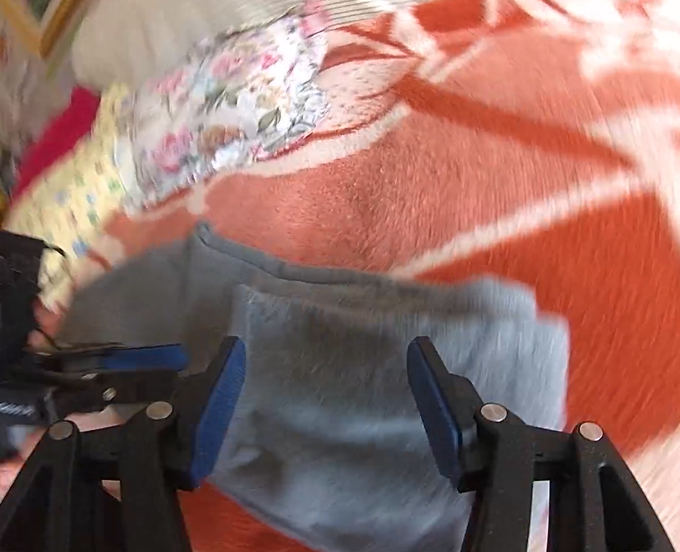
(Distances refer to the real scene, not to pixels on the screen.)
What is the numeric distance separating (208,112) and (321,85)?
0.18 meters

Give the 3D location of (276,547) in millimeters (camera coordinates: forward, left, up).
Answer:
(185, 40, -186)

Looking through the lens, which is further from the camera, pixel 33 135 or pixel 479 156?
pixel 33 135

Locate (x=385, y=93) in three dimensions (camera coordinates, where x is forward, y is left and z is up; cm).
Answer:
(41.3, -6.2, 23.6)

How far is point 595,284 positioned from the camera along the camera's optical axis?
181 millimetres

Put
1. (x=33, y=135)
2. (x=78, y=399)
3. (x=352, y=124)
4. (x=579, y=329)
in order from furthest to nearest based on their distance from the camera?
1. (x=33, y=135)
2. (x=352, y=124)
3. (x=579, y=329)
4. (x=78, y=399)

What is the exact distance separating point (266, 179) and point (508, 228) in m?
0.30

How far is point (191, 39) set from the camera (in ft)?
1.66

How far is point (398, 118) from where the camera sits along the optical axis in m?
0.37

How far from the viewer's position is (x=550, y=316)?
188mm

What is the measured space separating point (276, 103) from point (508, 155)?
329 millimetres

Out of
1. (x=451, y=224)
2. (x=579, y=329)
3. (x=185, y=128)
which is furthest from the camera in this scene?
(x=185, y=128)

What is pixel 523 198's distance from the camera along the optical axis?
0.794ft

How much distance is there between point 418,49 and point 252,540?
0.62m

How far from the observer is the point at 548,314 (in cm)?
18.9

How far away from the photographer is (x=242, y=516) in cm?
20.9

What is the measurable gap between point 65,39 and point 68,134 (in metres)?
0.56

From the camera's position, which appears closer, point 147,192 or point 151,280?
point 151,280

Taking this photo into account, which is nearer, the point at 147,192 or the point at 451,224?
the point at 451,224

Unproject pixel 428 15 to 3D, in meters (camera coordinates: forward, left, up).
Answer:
(0.405, -0.137, 0.382)

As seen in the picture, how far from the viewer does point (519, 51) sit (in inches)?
12.84

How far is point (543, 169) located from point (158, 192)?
1.905ft

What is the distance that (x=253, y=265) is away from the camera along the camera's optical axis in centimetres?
33.5
